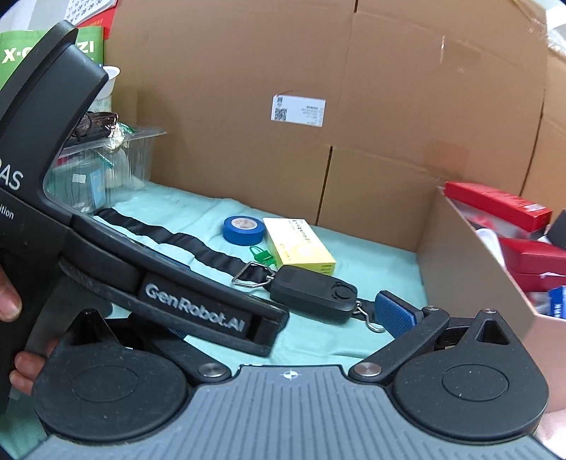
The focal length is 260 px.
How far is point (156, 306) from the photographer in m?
0.075

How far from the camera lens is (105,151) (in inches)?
12.49

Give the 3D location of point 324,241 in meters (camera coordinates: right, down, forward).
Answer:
(0.051, 0.014, 0.397)

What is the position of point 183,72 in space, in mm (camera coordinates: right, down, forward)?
(-193, -288, 384)

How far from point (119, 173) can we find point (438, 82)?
51.6cm

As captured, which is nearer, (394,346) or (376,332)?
(394,346)

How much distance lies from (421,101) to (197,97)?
36.3 cm

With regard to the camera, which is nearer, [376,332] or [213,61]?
[376,332]

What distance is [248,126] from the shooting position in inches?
15.70

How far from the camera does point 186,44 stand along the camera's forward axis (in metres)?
0.360

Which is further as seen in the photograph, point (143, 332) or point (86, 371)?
point (143, 332)

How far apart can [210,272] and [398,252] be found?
0.292 meters

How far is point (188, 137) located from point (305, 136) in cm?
21.6

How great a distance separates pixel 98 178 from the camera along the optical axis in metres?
0.324

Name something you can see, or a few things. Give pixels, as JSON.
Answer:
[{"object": "clear plastic tray", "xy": [117, 166]}]

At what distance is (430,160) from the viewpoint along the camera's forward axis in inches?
13.55

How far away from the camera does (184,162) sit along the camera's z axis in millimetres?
458

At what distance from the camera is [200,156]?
0.444 metres
